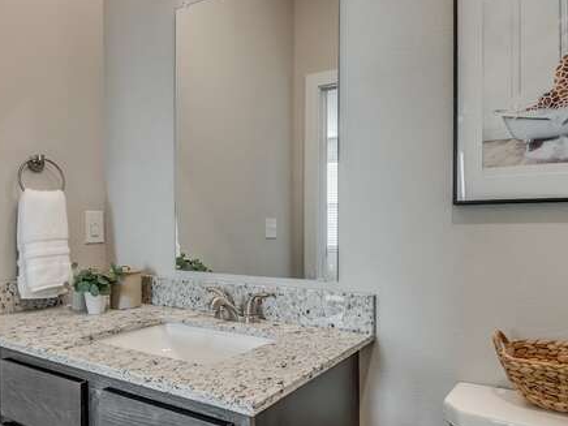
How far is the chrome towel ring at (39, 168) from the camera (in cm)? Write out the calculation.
Edges: (16, 176), (65, 176)
True size ≈ 17.1 cm
Size in pixels = 65 - 16 = 49 px
Focal length ≈ 450 px
Depth = focal length × true size / size in pixels = 450 × 17.1 / 49 = 157.0 cm
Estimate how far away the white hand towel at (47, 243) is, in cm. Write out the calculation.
Edges: (42, 190), (44, 298)
True size ≈ 36.3 cm
Size in pixels = √((44 - 42)² + (298 - 190)²) = 108 px
Depth = focal length × true size / size in pixels = 450 × 36.3 / 108 = 151.2 cm
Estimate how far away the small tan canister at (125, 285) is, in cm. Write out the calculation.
Edges: (126, 265), (126, 309)
True size ≈ 15.6 cm
Size in pixels = 309 - 265 = 44 px
Depth = focal length × true size / size in pixels = 450 × 15.6 / 44 = 159.5 cm
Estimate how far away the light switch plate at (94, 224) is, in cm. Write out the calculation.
Edges: (94, 210), (94, 244)
True size ≈ 13.3 cm
Size in pixels = 244 - 210 = 34 px
Depth = focal length × true size / size in pixels = 450 × 13.3 / 34 = 176.0 cm
